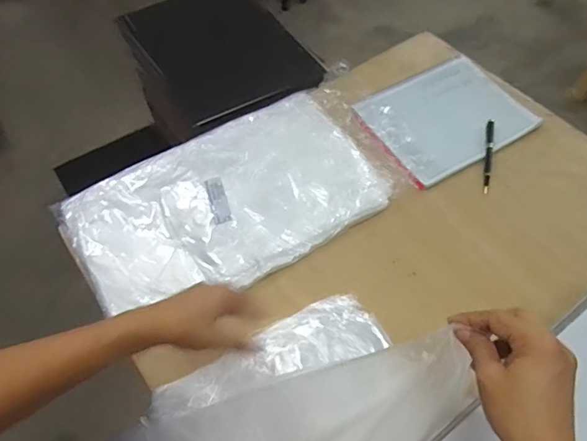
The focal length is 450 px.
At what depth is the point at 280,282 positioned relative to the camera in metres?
0.650

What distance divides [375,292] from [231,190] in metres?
0.274

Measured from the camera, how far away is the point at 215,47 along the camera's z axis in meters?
1.706

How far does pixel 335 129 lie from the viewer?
817 mm

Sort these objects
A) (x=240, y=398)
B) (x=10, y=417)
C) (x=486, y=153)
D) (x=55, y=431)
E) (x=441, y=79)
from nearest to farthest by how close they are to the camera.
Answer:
(x=10, y=417) → (x=240, y=398) → (x=486, y=153) → (x=441, y=79) → (x=55, y=431)

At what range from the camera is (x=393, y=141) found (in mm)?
794

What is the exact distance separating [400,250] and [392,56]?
1.518ft

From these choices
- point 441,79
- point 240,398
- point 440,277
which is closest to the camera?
point 240,398

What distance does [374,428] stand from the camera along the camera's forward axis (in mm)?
395

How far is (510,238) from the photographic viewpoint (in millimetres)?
712

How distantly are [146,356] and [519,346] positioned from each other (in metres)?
0.469

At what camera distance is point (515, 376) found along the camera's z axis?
31.0 cm

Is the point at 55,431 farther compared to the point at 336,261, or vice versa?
the point at 55,431

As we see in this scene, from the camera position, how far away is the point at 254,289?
634 millimetres

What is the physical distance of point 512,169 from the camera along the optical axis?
78.2cm

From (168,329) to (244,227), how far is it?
28.9 centimetres

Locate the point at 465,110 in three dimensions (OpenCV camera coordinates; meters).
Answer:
(0.327, -0.209, 0.851)

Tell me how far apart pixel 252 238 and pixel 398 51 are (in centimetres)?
55.3

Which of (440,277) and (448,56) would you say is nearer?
(440,277)

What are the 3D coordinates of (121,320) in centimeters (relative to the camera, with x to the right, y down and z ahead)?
(-15.5, 9.1, 40.5)

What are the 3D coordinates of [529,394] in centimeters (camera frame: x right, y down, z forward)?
(15.9, 11.8, 30.3)

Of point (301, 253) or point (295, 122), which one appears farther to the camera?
point (295, 122)

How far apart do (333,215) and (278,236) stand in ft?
0.314
